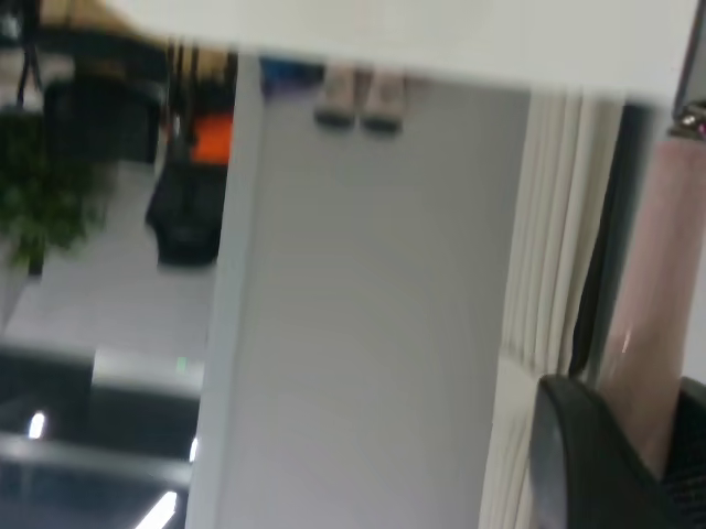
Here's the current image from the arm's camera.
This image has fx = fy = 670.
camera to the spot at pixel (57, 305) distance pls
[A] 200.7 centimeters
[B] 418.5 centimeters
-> B
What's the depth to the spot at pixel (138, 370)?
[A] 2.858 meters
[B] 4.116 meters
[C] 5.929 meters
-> B
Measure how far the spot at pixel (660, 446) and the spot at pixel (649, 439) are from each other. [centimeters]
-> 0.4 centimeters
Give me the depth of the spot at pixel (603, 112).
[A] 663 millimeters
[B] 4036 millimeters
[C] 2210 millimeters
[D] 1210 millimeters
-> D
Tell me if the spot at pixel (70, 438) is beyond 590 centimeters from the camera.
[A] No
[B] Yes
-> A
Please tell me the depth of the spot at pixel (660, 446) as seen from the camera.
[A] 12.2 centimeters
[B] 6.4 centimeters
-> A
